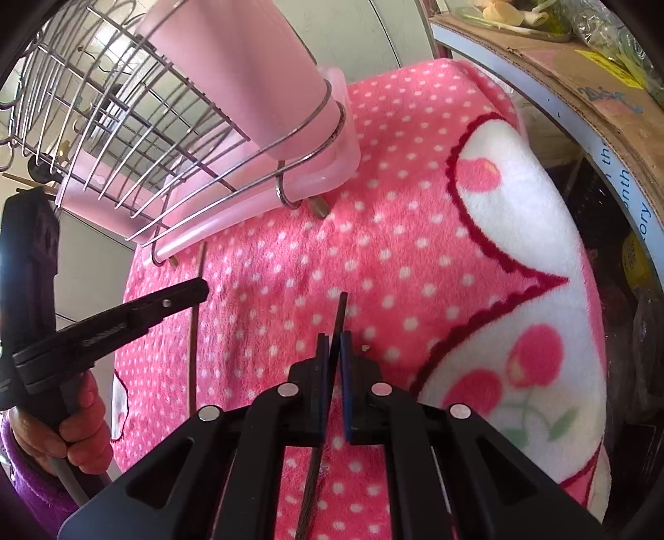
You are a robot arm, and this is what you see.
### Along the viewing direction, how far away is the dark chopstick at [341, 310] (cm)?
13.8cm.

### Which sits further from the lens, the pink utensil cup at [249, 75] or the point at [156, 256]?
The point at [156, 256].

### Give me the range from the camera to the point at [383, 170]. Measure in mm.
165mm.

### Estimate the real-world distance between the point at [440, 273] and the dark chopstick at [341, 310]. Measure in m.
0.056m.

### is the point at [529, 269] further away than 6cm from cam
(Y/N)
Y.

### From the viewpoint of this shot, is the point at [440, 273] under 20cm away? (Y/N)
Y.

